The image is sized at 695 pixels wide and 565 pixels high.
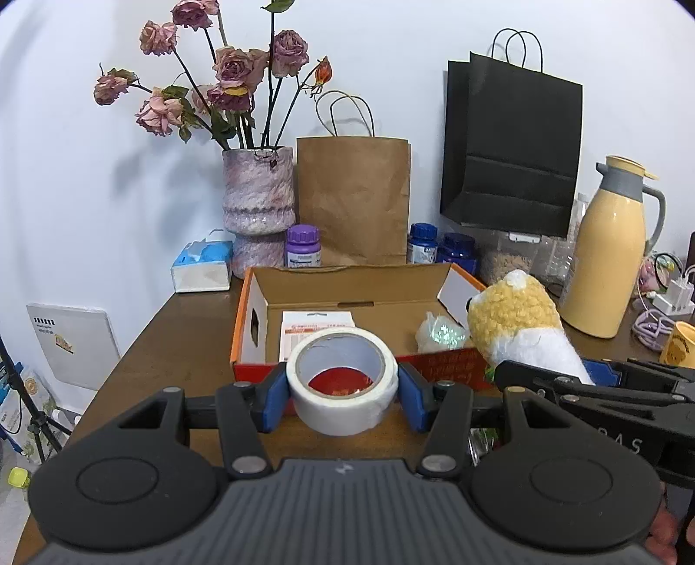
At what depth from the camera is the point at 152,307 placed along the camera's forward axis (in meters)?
0.729

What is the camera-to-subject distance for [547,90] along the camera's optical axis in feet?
1.426

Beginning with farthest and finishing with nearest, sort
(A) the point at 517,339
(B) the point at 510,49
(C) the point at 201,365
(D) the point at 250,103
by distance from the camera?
1. (B) the point at 510,49
2. (D) the point at 250,103
3. (C) the point at 201,365
4. (A) the point at 517,339

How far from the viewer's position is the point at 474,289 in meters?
0.452

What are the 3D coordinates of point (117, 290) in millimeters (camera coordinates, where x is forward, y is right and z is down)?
(704, -604, 0)

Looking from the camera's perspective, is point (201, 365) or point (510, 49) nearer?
point (201, 365)

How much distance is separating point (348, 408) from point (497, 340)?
0.106m

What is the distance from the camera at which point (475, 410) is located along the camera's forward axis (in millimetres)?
97

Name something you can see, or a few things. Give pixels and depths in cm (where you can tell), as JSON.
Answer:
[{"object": "open cardboard box", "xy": [304, 278], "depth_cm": 48.4}, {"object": "yellow mug", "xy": [677, 345]}]

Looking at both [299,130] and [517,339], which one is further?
[299,130]

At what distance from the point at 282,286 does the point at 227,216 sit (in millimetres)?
171

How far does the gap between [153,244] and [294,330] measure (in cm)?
49.0

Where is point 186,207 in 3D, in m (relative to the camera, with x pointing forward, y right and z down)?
(0.627, -0.343, -0.179)

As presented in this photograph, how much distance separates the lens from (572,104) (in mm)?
430

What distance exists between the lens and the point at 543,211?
531 mm

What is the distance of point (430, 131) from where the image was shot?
0.579m

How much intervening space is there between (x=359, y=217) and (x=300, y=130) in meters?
0.212

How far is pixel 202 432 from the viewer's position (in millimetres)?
270
